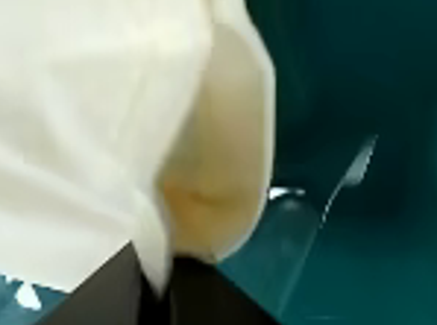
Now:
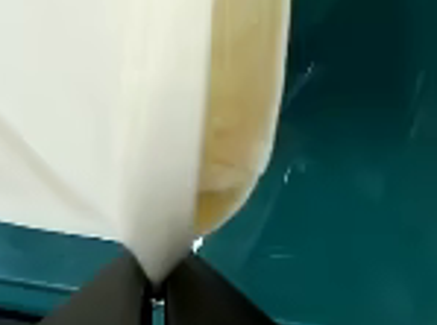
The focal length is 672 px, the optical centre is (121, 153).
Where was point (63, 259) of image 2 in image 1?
out of view
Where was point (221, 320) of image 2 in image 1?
on the gripper
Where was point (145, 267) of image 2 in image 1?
on the gripper
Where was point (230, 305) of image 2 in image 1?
on the gripper
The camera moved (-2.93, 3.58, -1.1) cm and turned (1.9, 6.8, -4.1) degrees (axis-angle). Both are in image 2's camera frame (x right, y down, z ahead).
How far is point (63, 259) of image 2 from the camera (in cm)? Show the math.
Match in image 1: out of view, so can't triangulate
Depth ~ 25.7 cm
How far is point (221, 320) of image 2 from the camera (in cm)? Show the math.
Match in image 1: it moves with the camera, so can't triangulate
Depth ~ 11.7 cm
